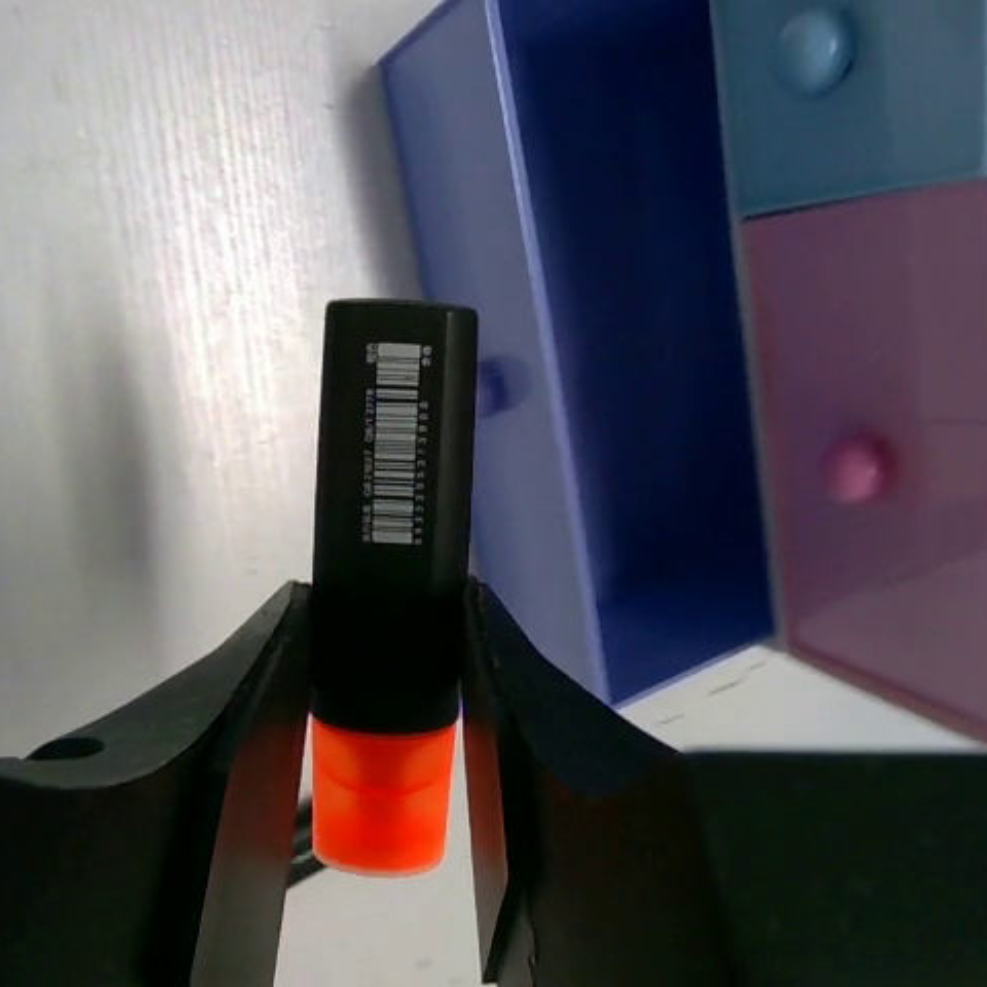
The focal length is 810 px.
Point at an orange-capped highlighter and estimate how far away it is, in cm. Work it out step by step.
Position in the image: (401, 358)
Opposite edges: (377, 875), (402, 304)
Size in pixels = √((402 − 377)² + (875 − 304)²) = 572 px
Physical size ≈ 9.3 cm
Distance from the camera = focal length × physical size / size in pixels = 810 × 9.3 / 572 = 13.2 cm
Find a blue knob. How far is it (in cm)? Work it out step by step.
Position in the image: (817, 42)
Opposite edges: (780, 52), (854, 52)
Size in pixels = 854 − 780 = 74 px
Physical size ≈ 1.7 cm
Distance from the camera = focal length × physical size / size in pixels = 810 × 1.7 / 74 = 18.6 cm
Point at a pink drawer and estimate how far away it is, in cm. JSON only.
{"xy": [870, 288], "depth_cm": 21.3}
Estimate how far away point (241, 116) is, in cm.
25.7
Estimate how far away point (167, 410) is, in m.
0.265
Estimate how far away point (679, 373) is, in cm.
34.5
